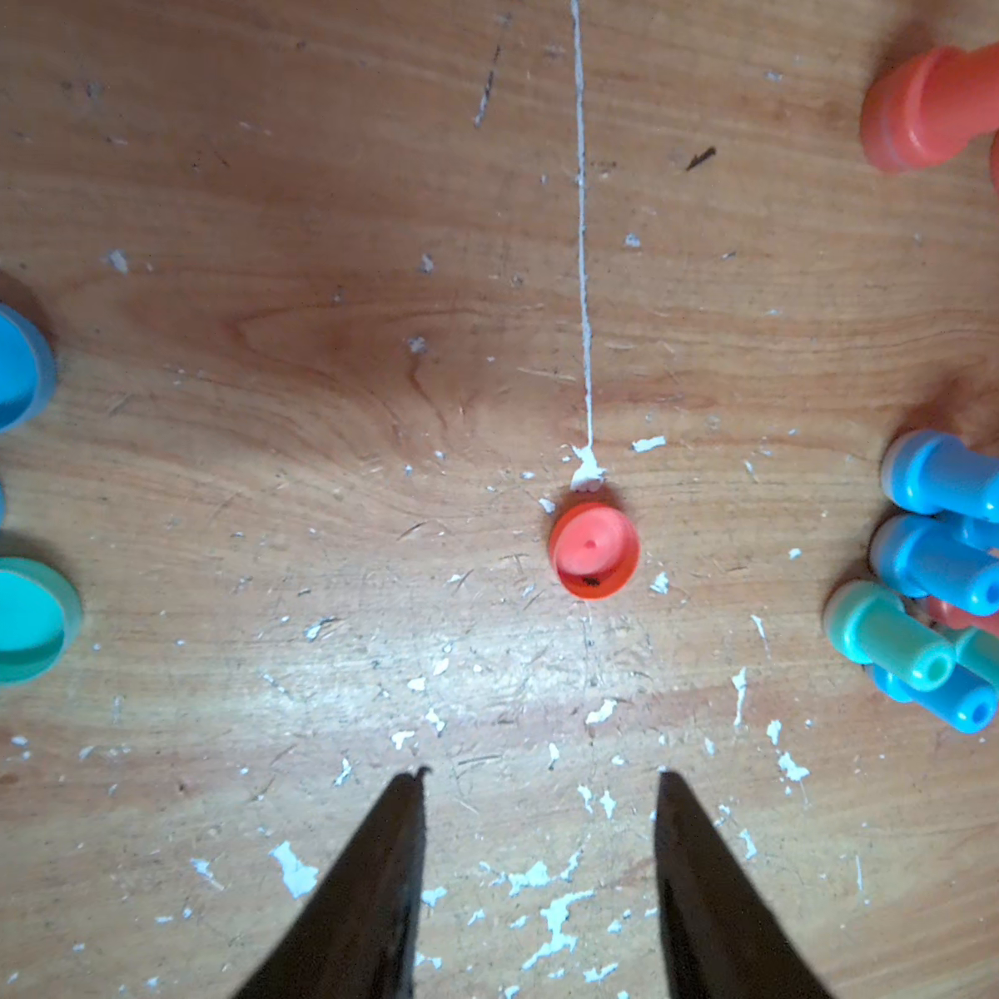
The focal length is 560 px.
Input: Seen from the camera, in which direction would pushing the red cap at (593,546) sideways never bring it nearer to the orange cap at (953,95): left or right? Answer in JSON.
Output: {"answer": "left"}
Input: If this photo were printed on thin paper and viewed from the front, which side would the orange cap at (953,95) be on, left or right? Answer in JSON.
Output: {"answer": "right"}
